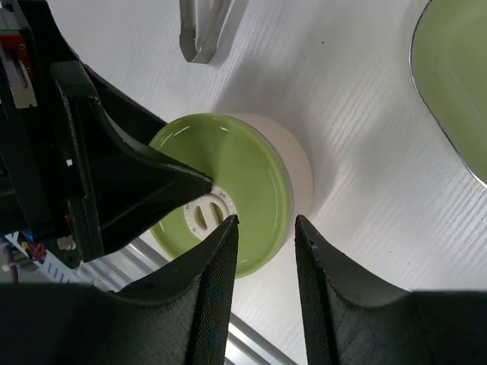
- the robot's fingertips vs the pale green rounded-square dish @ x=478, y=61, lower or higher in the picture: Lower.
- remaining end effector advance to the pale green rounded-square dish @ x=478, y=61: 0.109 meters.
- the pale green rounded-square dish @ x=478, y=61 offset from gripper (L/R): Right 0.134 meters.
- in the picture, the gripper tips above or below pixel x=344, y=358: Above.
